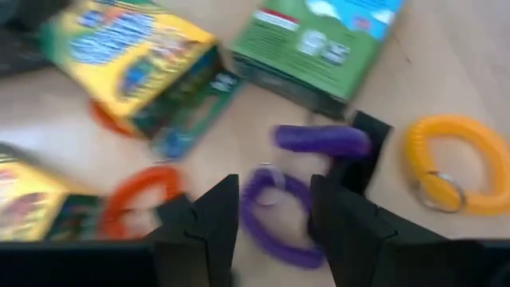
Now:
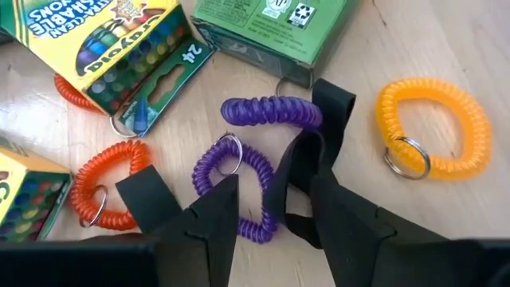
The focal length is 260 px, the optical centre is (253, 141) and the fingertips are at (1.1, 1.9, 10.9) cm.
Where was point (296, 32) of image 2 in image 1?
[331, 69]
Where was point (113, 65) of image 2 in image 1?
[155, 94]
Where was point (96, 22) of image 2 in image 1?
[136, 52]
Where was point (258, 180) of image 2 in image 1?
[299, 209]
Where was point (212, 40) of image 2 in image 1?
[247, 72]
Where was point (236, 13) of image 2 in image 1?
[274, 49]
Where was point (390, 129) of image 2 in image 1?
[422, 163]
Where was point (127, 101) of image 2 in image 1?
[164, 128]
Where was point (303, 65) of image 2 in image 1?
[338, 100]
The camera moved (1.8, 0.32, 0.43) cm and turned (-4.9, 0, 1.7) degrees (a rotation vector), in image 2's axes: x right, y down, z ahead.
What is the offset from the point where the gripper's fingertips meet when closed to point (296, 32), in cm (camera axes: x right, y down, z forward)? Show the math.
Match in image 1: (331, 69)
Lens distortion: small
Without the rotation = (331, 69) rotated by (4.9, 0, -1.7) degrees = (331, 42)
Shift in x = 331 − 296 = 35 px
Pixels from centre = 331 − 253 = 78 px
Depth = (focal length × move right − pixels from centre × move ahead) / shift = (260 × 1.8 − 78 × 0.43) / 35 = (468 − 33.54) / 35 = 434.46 / 35 = 12.4 cm
Right of the camera = (x − centre x) × depth / focal length = (296 − 253) × 12.4 / 260 = 2.1 cm
Down from the camera = (y − centre y) × depth / focal length = (32 − 141) × 12.4 / 260 = -5.2 cm
From the fingertips = (right, down, depth) − fingertips = (2.1, -5.2, 12.4) − (1.1, 1.9, 10.9) = (1.0, -7.1, 1.5) cm
Between the fingers? no
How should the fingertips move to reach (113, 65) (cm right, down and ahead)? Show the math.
Match in image 1: (155, 94)
Lens distortion: small
Without the rotation = (155, 94) rotated by (4.9, 0, -1.7) degrees = (151, 74)
Shift in x = 151 − 113 = 38 px
Pixels from centre = 151 − 253 = -102 px
Depth = (focal length × move right − pixels from centre × move ahead) / shift = (260 × 1.8 − (-102) × 0.43) / 38 = (468 − (-43.86)) / 38 = 511.86 / 38 = 13.5 cm
Right of the camera = (x − centre x) × depth / focal length = (113 − 253) × 13.5 / 260 = -7.3 cm
Down from the camera = (y − centre y) × depth / focal length = (65 − 141) × 13.5 / 260 = -3.9 cm
From the fingertips = (right, down, depth) − fingertips = (-7.3, -3.9, 13.5) − (1.1, 1.9, 10.9) = (-8.4, -5.8, 2.6) cm
Between the fingers? no
